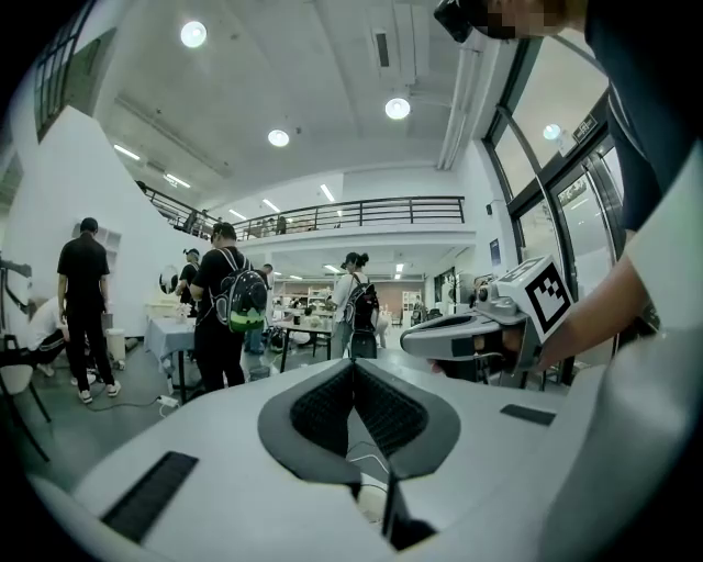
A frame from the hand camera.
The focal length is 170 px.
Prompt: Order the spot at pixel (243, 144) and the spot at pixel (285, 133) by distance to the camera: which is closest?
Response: The spot at pixel (285, 133) is nearer.

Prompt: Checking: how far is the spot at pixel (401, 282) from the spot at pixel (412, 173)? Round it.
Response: Looks like 4.9 m.

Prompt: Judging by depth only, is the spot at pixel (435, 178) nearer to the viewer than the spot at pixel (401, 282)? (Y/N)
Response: Y

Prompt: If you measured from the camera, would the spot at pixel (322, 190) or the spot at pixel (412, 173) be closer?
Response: Closer: the spot at pixel (412, 173)

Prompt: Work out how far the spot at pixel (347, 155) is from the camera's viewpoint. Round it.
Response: I'd estimate 5.4 m.

